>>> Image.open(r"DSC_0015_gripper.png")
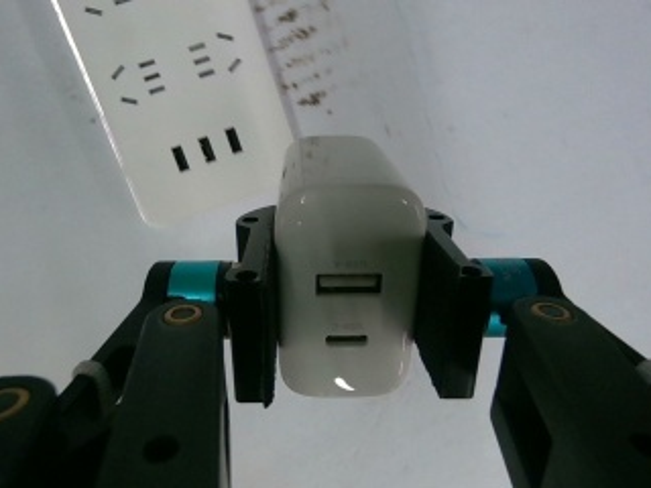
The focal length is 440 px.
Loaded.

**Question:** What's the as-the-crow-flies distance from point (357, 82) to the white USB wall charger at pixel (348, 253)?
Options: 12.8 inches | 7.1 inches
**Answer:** 7.1 inches

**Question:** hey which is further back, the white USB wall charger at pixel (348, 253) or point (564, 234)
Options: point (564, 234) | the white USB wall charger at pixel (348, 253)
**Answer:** point (564, 234)

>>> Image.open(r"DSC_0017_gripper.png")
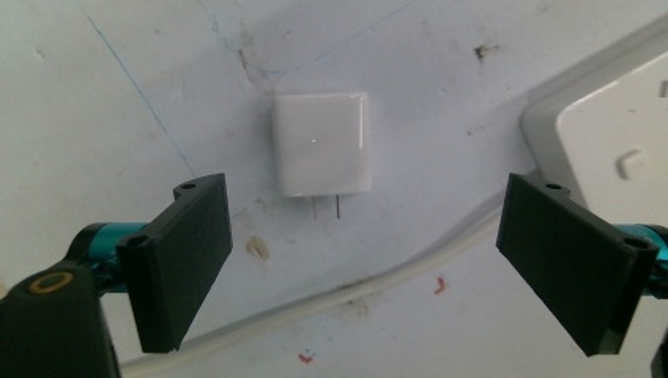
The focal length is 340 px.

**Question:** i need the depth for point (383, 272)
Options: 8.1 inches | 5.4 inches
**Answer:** 8.1 inches

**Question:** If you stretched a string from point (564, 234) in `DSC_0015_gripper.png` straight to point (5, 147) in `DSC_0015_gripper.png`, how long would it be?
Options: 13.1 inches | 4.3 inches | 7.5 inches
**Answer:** 13.1 inches

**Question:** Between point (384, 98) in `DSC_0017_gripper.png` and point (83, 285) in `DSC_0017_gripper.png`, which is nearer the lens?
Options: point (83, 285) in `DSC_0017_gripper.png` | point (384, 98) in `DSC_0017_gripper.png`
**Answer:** point (83, 285) in `DSC_0017_gripper.png`

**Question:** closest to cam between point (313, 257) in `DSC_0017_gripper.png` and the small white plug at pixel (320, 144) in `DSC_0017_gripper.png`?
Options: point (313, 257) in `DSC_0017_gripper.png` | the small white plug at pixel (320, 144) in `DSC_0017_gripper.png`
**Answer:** the small white plug at pixel (320, 144) in `DSC_0017_gripper.png`

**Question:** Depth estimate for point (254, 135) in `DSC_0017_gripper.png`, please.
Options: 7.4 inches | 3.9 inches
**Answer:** 7.4 inches

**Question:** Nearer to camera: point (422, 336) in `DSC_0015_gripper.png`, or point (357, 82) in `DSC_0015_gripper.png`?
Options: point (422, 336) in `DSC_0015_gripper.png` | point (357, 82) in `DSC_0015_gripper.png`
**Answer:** point (422, 336) in `DSC_0015_gripper.png`

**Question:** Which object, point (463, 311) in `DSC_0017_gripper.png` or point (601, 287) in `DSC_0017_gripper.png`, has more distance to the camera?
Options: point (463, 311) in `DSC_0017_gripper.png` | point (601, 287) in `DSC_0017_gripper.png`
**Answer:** point (463, 311) in `DSC_0017_gripper.png`

